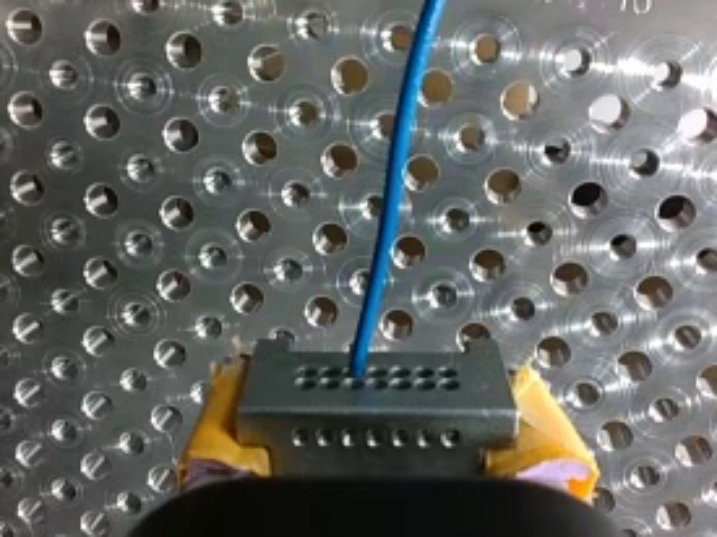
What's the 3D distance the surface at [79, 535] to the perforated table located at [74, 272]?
about 85mm
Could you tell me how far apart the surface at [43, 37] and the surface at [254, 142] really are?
about 56mm
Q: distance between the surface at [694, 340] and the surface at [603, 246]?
about 33mm
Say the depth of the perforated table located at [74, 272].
about 211mm
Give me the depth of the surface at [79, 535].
about 238mm
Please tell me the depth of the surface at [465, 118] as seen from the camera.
about 184mm
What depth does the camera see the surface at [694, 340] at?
about 193mm
